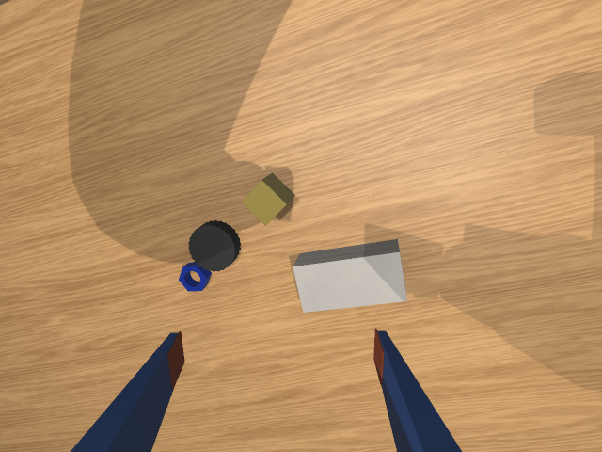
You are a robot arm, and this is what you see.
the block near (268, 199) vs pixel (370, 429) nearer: block near (268, 199)
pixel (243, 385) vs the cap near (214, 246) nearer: cap near (214, 246)
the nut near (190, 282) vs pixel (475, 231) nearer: pixel (475, 231)
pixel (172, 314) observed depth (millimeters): 539
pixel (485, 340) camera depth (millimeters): 471
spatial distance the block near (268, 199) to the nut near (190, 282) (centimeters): 16.7
